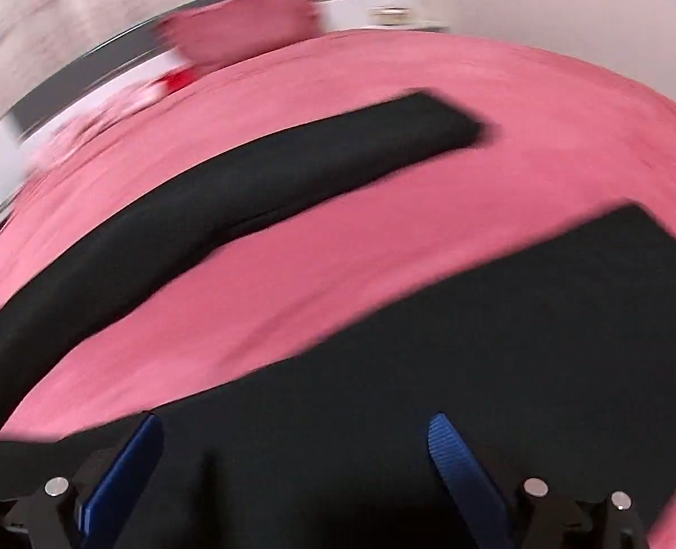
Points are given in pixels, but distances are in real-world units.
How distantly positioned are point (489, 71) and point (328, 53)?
0.504m

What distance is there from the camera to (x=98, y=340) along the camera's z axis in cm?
23.0

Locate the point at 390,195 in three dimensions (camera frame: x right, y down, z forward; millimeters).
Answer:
(43, -64, 276)

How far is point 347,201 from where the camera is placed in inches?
10.98

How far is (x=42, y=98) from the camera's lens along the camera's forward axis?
3.393ft

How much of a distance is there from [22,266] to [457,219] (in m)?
0.603

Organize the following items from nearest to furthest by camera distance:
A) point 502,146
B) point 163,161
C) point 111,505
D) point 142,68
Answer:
point 111,505 < point 502,146 < point 163,161 < point 142,68

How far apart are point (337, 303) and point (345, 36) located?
4.202 ft

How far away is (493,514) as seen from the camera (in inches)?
2.52

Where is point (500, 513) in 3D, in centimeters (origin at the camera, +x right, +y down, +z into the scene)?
(4.1, 5.4, 6.1)

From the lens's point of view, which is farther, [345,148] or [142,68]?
[142,68]

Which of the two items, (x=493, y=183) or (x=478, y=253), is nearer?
(x=478, y=253)

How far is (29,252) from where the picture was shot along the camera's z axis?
0.420m

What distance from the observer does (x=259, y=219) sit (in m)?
0.272

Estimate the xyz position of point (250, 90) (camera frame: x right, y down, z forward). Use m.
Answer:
(-0.176, -0.409, 0.672)

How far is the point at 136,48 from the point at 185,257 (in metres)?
1.611

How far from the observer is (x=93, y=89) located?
1.162m

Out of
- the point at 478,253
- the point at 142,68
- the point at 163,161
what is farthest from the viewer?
the point at 142,68

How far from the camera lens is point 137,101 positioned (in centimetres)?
106.2

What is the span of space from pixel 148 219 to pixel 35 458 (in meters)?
0.224

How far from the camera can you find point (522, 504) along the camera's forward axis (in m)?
0.062

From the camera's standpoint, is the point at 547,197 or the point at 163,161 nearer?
the point at 547,197

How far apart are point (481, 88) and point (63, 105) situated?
170.1cm
